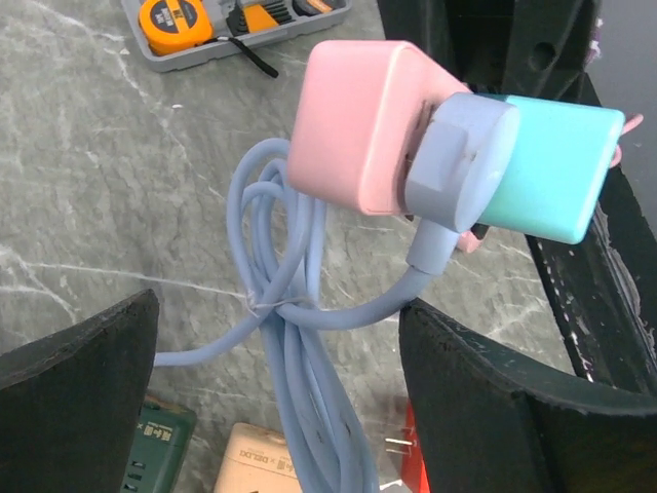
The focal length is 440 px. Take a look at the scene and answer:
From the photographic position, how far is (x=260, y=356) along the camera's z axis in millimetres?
335

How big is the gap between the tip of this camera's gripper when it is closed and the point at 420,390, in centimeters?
5.3

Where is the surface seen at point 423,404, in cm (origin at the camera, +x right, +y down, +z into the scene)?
(2.6, 4.3, 12.3)

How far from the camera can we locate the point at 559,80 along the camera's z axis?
190 millimetres

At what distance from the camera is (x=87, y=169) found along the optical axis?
35.1cm

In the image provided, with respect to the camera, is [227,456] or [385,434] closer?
[227,456]

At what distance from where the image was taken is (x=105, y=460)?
105 millimetres

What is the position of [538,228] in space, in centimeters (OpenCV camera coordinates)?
(6.4, -0.5, 14.0)

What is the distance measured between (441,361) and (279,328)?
0.241 feet

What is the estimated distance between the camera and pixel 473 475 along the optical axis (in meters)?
0.088

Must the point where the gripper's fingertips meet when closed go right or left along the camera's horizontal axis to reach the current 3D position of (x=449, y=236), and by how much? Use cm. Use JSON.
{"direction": "right", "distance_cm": 5.0}

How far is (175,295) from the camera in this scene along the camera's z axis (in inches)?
13.22

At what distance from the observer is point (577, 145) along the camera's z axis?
133 mm

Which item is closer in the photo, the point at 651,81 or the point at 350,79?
the point at 350,79

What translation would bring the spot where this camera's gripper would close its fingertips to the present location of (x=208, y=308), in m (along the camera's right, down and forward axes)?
(-0.076, 0.030, 0.190)

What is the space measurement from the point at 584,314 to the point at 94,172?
0.433 m

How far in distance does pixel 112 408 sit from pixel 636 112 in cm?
54.8

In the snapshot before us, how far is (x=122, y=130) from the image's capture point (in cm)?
36.6

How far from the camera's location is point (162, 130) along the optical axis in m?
0.373

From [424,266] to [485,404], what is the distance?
0.050 metres

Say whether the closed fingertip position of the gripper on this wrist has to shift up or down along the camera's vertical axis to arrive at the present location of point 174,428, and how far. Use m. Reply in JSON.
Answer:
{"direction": "down", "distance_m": 0.092}

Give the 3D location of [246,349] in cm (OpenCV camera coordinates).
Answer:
(-6.3, 7.9, 33.5)

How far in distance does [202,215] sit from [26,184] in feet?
0.470

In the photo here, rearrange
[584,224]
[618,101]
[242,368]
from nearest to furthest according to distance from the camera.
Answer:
[584,224]
[242,368]
[618,101]

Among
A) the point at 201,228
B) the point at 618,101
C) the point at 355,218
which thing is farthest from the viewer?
the point at 618,101

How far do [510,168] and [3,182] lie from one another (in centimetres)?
37.2

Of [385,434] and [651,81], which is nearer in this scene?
[385,434]
